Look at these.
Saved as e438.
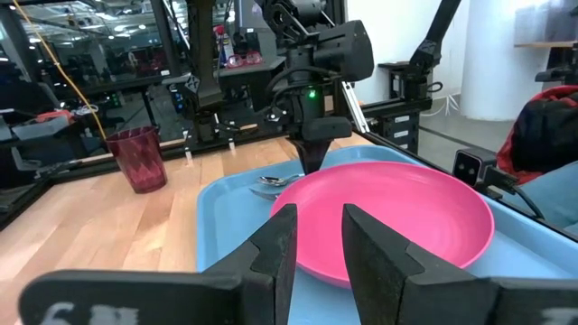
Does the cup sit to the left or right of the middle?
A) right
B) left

B) left

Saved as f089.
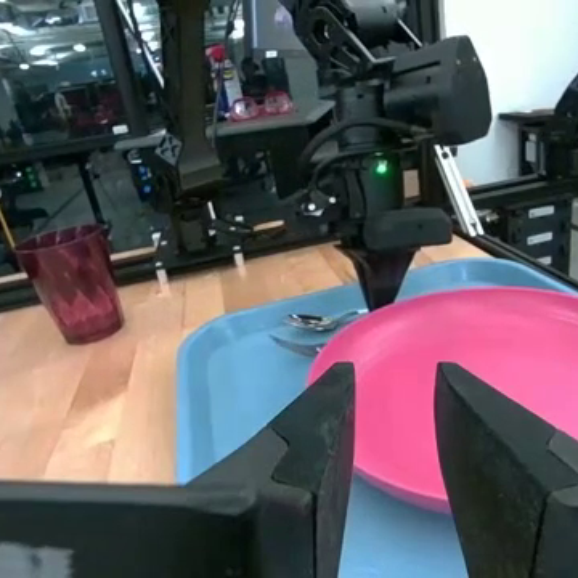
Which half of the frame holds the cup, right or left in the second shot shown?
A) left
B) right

A) left

